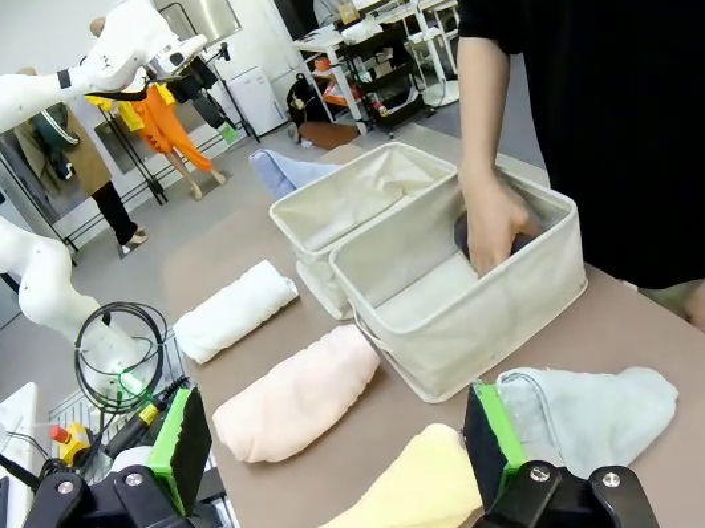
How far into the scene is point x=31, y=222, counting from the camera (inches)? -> The camera is 143.7 inches from point x=31, y=222.
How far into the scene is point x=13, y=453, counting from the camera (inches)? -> The camera is 35.4 inches from point x=13, y=453.
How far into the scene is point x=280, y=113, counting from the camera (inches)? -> The camera is 176.3 inches from point x=280, y=113.
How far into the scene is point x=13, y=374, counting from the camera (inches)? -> The camera is 115.1 inches from point x=13, y=374.
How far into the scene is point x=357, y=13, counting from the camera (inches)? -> The camera is 137.0 inches from point x=357, y=13.
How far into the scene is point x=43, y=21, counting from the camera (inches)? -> The camera is 129.5 inches from point x=43, y=21.
